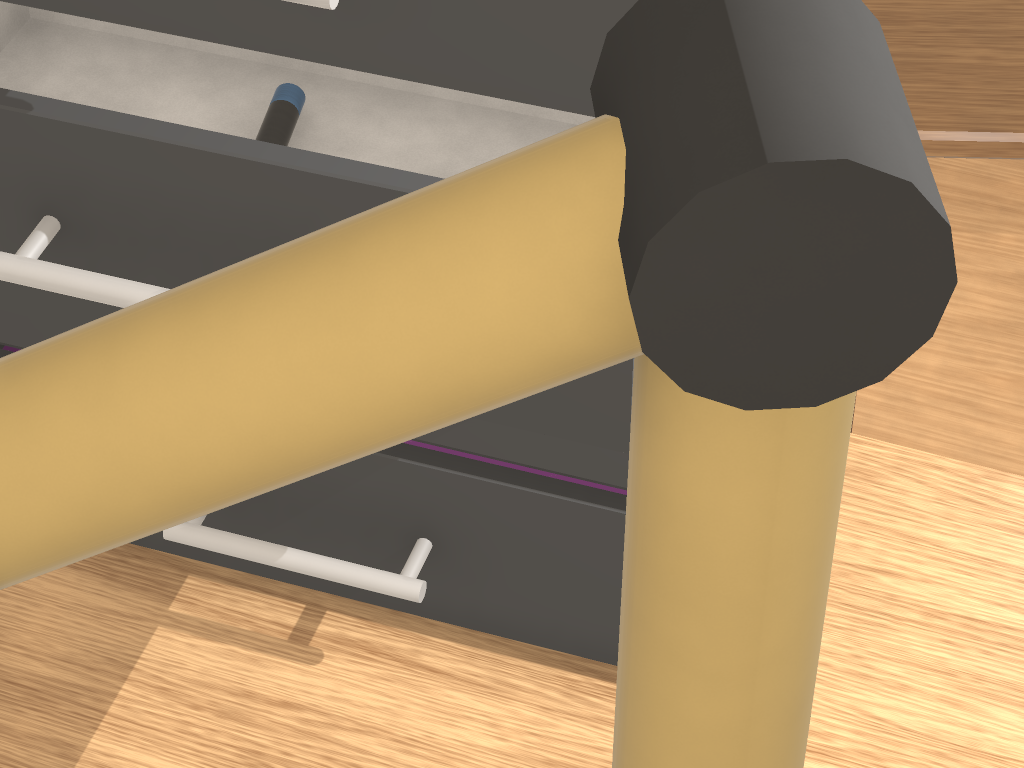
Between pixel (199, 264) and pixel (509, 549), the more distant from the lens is pixel (509, 549).
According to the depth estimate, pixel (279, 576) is 122.1 centimetres from the camera.
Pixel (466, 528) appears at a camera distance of 115.0 centimetres.
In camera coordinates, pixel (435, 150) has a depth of 107.8 centimetres.
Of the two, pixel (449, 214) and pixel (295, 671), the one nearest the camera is pixel (449, 214).
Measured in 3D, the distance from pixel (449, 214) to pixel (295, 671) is 57.1 centimetres.
